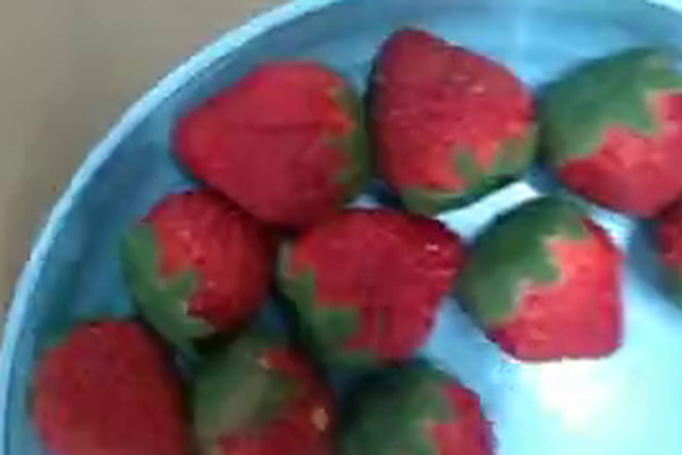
1. If I'm looking through this camera, how far away is the dark red strawberry at (279, 144)?
1) 7in
2) 16in
3) 5in
4) 11in
1
